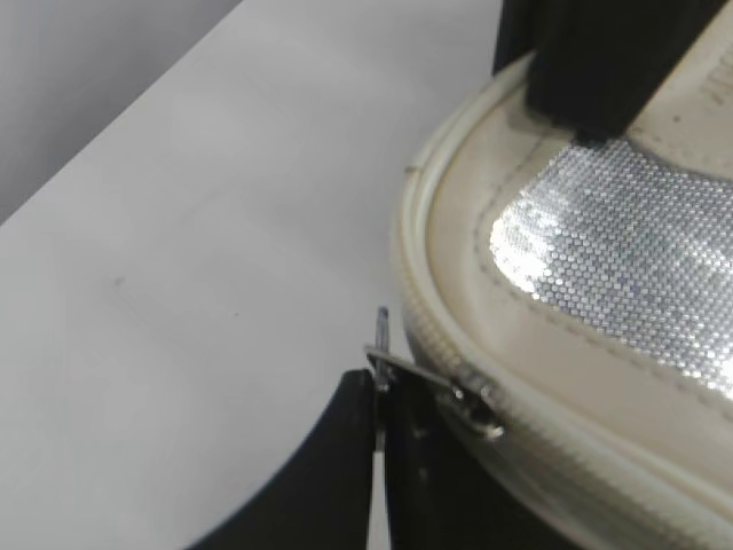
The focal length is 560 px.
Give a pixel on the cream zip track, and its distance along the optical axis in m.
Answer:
[540,464], 0.081 m

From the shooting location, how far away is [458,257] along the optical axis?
9.7cm

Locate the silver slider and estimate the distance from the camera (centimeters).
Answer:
(480,409), 8.2 centimeters

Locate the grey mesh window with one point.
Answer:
(624, 246)

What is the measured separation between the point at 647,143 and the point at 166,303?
23.1 cm

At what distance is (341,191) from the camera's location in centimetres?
28.8

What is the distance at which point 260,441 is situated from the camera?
0.772 ft

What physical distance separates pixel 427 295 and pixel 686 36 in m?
0.063

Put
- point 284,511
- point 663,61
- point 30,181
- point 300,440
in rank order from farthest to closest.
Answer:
point 30,181 > point 300,440 > point 663,61 > point 284,511

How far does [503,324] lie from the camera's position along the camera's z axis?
9.0 centimetres

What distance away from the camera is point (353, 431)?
91 mm

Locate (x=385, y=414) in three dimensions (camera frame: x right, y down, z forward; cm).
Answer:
(0.4, 3.0, 10.6)

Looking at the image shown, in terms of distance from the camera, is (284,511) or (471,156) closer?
(284,511)

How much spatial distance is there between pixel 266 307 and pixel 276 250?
0.031 m

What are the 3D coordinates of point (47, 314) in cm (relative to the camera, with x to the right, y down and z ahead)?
(-16.0, 2.9, 28.5)

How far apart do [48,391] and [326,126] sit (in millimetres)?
190

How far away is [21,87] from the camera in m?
0.324

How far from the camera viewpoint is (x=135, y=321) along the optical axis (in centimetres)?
27.4

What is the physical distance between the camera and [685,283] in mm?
92

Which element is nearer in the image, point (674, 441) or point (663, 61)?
point (674, 441)
